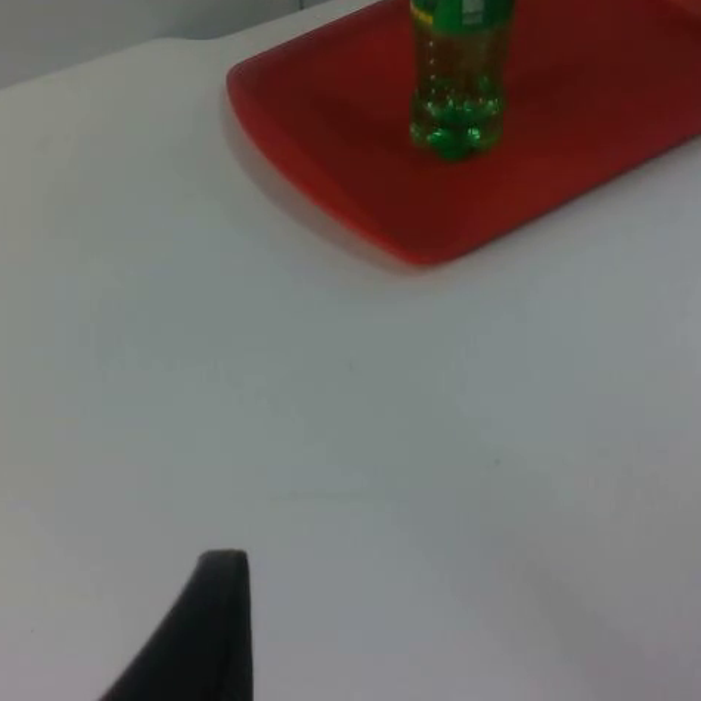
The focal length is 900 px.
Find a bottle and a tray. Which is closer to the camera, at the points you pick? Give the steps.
Bottle: pixel (462, 28), depth ≈ 52.5 cm
Tray: pixel (616, 74), depth ≈ 64.6 cm
Depths: 52.5 < 64.6
Closer to the camera: bottle
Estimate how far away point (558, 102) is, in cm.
63.3
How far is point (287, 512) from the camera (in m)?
0.452
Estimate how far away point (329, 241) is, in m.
0.574
